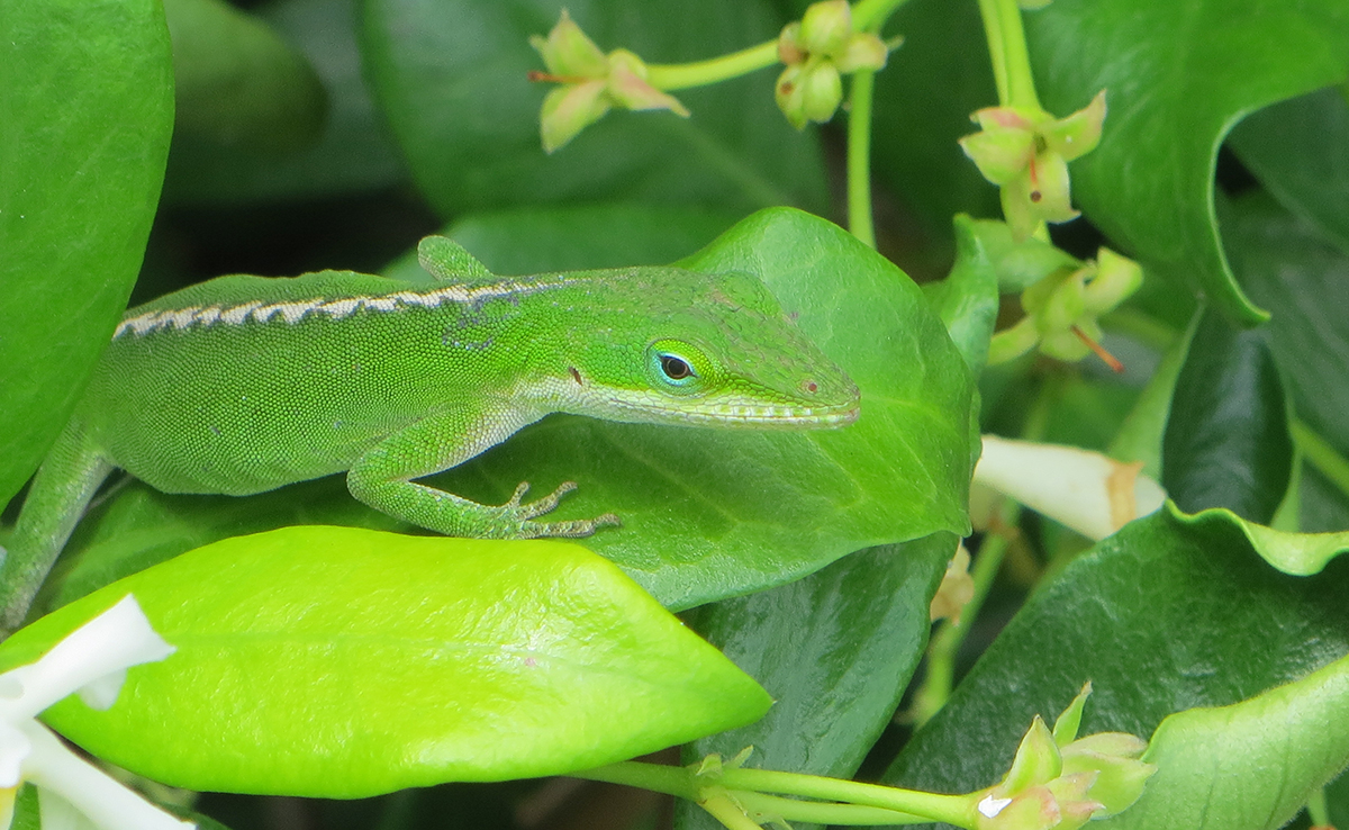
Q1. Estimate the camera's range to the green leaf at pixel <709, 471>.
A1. 12.0 centimeters

